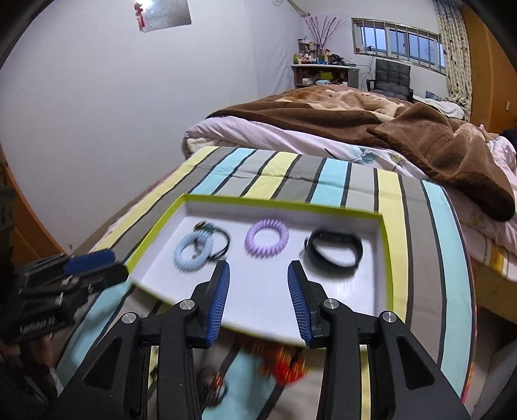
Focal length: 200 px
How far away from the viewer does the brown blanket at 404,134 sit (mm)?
Roughly 438 millimeters
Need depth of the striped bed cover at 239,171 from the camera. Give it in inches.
Roughly 14.4 inches
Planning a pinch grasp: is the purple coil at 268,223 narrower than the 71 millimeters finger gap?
Yes
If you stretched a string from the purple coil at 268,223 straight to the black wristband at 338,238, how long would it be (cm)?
Roughly 8.8 centimeters
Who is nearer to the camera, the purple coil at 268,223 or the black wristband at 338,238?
The black wristband
